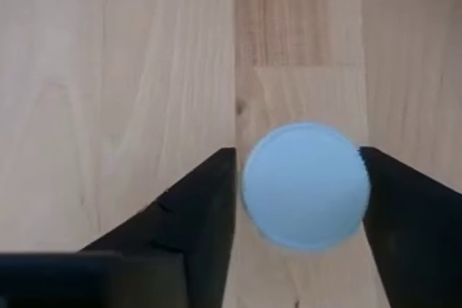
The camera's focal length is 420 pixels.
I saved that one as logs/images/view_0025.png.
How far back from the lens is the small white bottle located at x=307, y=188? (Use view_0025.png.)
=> 8.8 cm
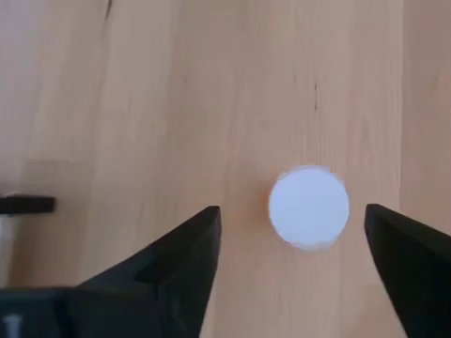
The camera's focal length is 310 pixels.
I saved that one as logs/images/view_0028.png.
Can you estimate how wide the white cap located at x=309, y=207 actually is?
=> 4.5 cm
